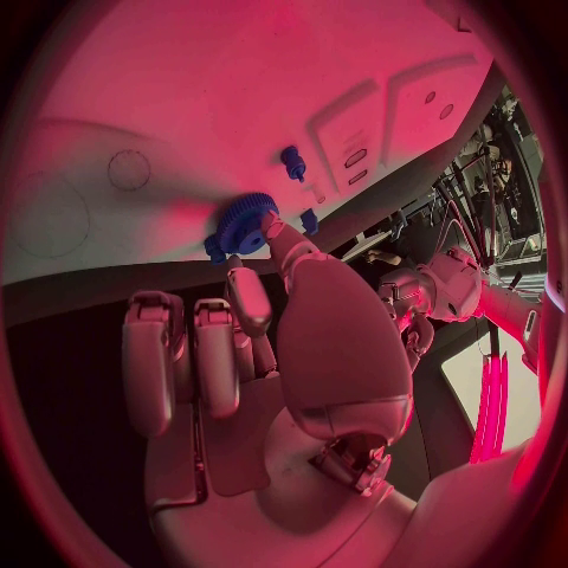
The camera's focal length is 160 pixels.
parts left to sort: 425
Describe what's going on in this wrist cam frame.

A jointed robot hand is reaching toward a ridged blue round part on a pale work surface, with a few smaller blue pieces nearby. A second robot hand or arm is visible to the right, with a cluttered background beyond the table edge. The whole view is round-edged and tinted pink-red.

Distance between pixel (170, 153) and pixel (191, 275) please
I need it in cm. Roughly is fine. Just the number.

18

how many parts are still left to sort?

425 parts

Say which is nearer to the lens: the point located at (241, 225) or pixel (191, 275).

point located at (241, 225)

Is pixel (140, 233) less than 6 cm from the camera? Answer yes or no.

No.

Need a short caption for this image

Robot hand touching blue part under pink light

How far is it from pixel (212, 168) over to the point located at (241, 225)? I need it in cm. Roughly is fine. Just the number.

5

